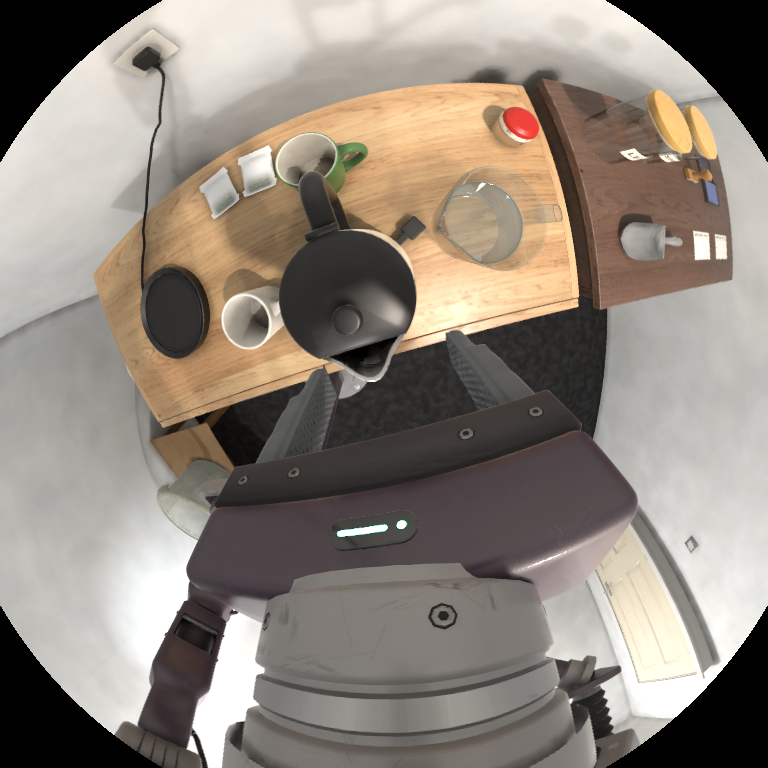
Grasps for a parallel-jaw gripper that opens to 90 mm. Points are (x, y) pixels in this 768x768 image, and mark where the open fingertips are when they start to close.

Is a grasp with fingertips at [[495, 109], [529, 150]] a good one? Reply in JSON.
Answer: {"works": true}

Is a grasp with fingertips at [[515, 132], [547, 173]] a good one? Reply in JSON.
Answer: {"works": false, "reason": "finger_hits_object"}

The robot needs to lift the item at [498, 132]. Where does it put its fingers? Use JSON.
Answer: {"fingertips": [[495, 110], [532, 146]]}

